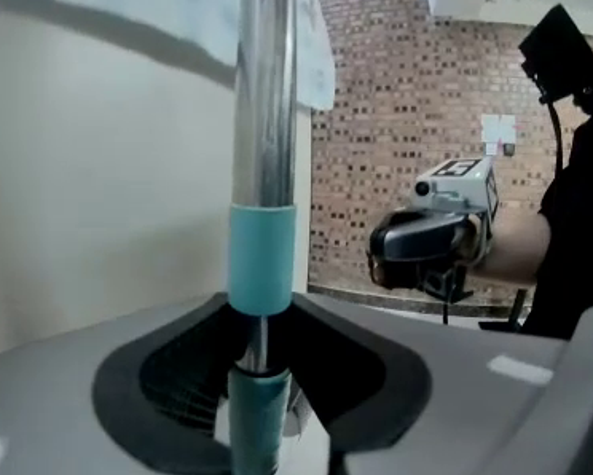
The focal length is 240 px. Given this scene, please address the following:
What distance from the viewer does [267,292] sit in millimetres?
98

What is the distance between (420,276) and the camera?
0.27 m

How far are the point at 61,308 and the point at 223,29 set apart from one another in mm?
277

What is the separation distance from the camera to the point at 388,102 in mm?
1820

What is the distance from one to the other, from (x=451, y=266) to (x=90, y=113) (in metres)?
0.35

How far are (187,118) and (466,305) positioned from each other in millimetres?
2760

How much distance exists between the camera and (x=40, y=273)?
9.9 centimetres

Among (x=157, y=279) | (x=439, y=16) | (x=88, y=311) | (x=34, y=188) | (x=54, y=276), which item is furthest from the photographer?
(x=439, y=16)

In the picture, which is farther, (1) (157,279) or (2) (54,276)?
(1) (157,279)

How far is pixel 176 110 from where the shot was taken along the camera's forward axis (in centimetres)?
17.0

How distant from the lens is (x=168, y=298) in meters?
0.20

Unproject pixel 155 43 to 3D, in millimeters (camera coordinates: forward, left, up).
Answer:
(130, 112, 153)

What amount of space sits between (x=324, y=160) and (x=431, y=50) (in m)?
1.38

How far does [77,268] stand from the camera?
12.1 cm

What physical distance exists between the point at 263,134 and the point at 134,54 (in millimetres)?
149

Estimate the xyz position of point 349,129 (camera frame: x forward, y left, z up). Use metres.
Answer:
(1.981, -0.498, 0.928)

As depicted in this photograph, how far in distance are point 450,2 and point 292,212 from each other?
241.6 cm

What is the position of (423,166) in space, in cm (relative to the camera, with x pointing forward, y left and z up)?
(192.0, -109.9, 55.6)

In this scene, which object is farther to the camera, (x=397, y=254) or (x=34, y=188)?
(x=397, y=254)

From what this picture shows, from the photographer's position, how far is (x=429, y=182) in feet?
0.91

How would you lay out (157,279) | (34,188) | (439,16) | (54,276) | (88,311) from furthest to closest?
(439,16), (157,279), (88,311), (54,276), (34,188)

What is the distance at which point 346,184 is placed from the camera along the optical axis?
213.9 cm

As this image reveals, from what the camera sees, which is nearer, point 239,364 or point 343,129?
point 239,364
